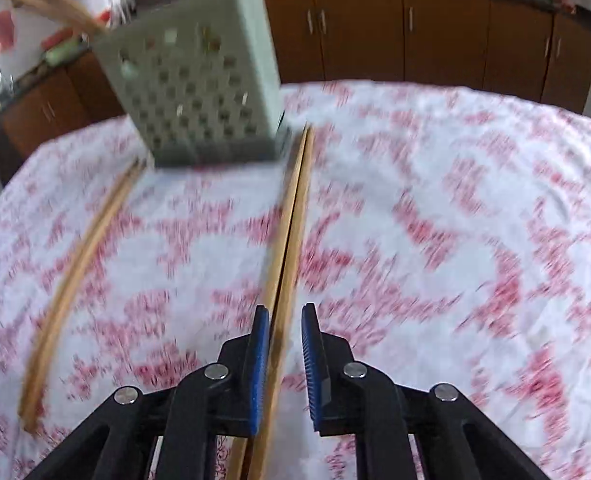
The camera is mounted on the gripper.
Quick one: the spot at (x=276, y=471) nearer the lens than the pale green perforated utensil holder at pixel (x=194, y=85)? Yes.
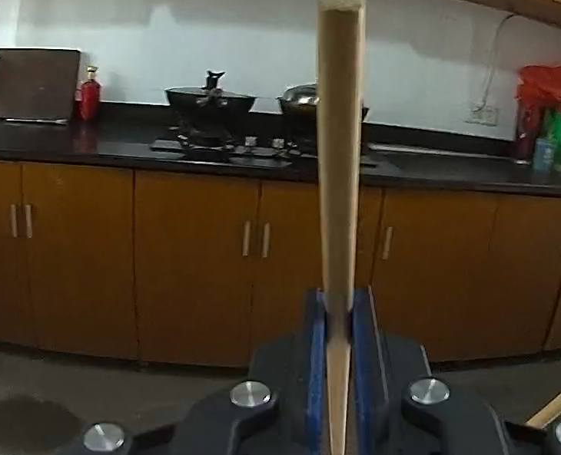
Quick one: the spot at (x=461, y=148) nearer the lens than the spot at (x=293, y=257)? No.
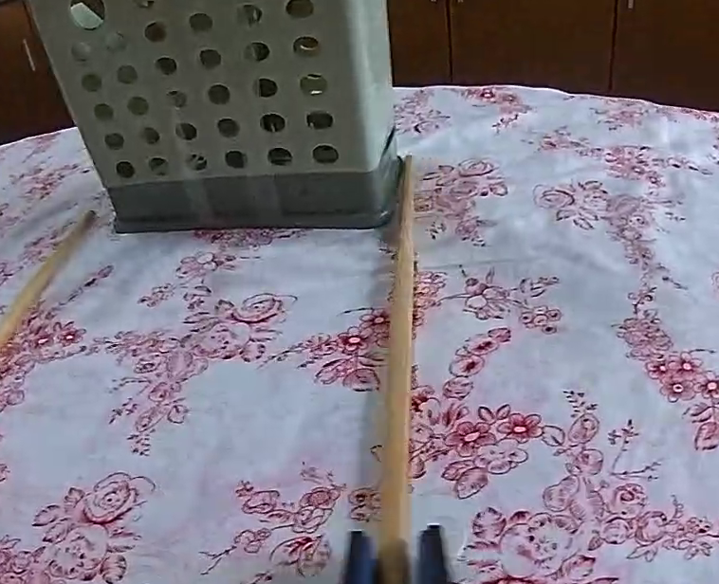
Quick one: the spot at (x=285, y=274) nearer the lens than the spot at (x=533, y=51)? Yes.
